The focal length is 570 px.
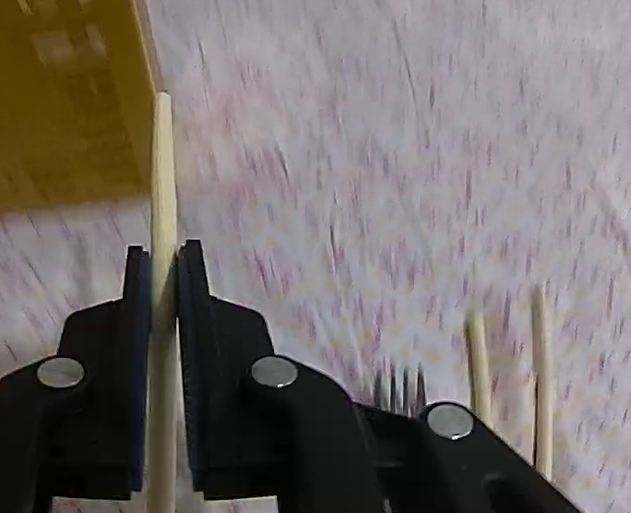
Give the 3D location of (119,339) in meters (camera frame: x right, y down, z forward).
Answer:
(-0.032, 0.015, 0.093)

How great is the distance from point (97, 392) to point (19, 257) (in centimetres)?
18.7

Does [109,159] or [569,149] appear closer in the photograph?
[109,159]

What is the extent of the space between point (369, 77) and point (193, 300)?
0.769 feet

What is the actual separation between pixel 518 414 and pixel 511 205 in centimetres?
10.0

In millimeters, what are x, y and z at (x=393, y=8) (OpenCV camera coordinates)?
(56, -153, 341)

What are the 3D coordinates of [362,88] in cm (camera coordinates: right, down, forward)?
(2.7, -9.0, 30.2)

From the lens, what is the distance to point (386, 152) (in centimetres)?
27.9

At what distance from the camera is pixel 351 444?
76mm

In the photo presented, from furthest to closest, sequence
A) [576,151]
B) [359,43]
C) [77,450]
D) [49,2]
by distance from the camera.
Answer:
[359,43], [576,151], [49,2], [77,450]

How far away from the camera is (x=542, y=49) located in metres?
0.325

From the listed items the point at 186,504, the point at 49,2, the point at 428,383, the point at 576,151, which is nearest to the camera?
the point at 49,2

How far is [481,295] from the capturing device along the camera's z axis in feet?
0.789

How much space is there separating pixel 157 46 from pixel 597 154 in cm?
26.4

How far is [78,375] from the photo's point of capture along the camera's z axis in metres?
0.080

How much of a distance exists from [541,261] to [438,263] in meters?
0.050

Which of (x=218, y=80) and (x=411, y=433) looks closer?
(x=411, y=433)

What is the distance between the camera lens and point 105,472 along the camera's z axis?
0.072 metres

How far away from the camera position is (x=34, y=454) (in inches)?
2.57

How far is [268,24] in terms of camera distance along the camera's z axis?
328 mm

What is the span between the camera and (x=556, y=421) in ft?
0.697

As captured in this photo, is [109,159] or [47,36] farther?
[109,159]

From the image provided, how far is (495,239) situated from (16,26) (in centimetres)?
22.1
